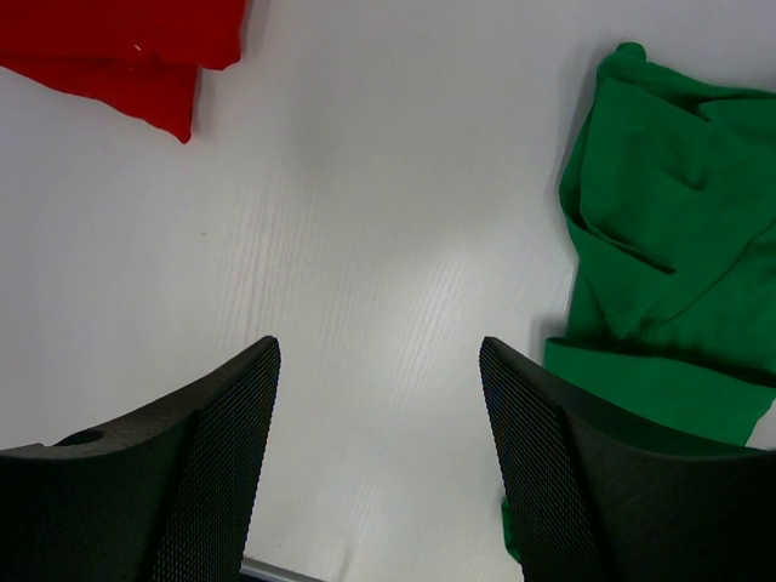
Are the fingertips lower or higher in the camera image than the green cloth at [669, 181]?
lower

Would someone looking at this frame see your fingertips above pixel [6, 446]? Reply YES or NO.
YES

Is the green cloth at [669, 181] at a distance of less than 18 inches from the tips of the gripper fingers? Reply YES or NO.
YES

